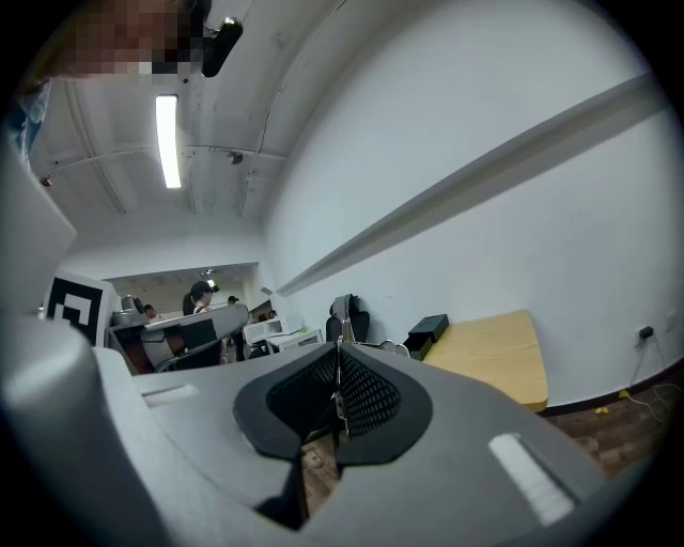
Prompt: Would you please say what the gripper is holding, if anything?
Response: The gripper does not appear to be holding any object.

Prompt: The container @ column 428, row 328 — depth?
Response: 789 mm.

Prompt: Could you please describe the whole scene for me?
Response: This is a fisheye view of an indoor room with white walls, seen from just behind a grey gripper with black textured fingers. A light wooden tabletop stands near the wall on the right, and a few people are visible in the background on the left. A black-and-white square marker can also be seen on the left side.

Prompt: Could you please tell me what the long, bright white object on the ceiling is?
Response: It is a ceiling light fixture that is switched on.

